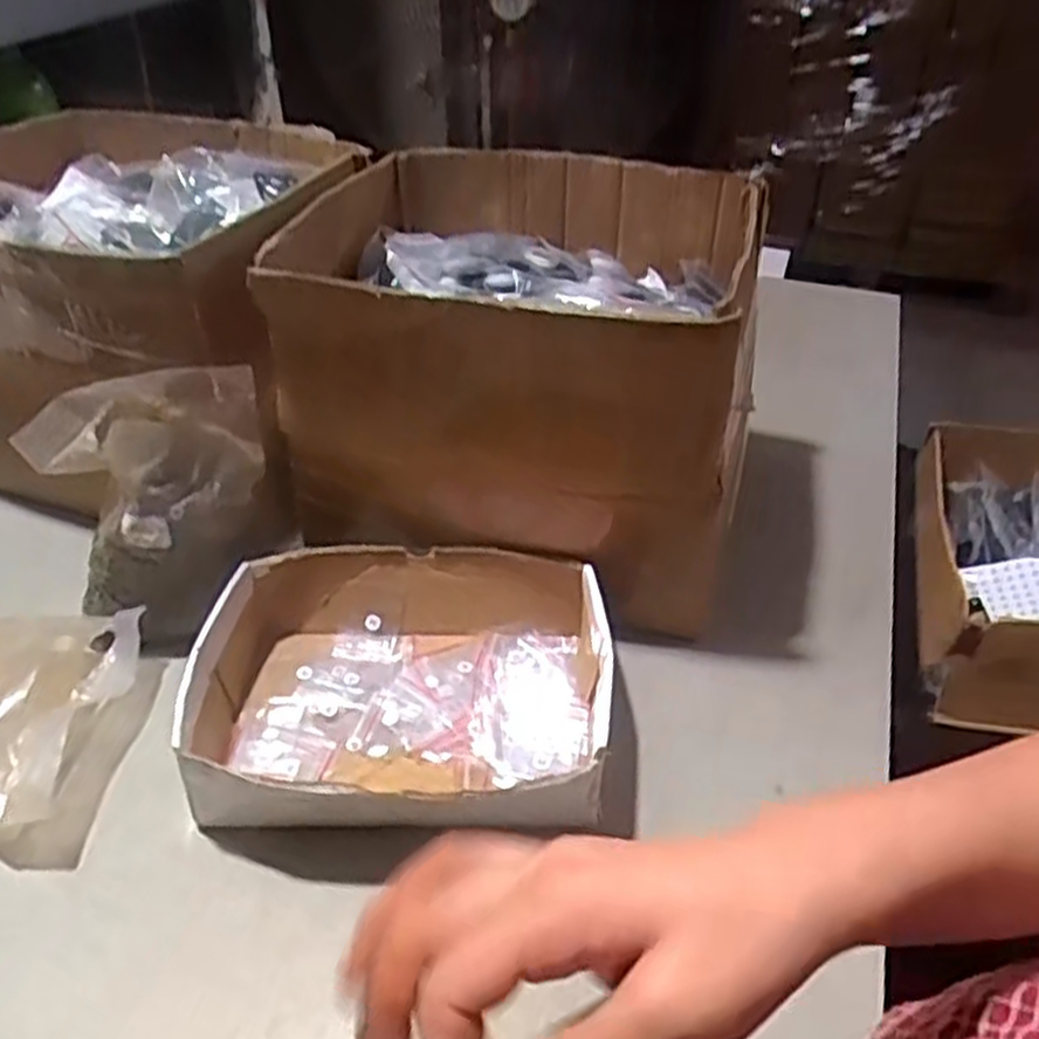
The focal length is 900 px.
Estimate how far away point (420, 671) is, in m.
0.533
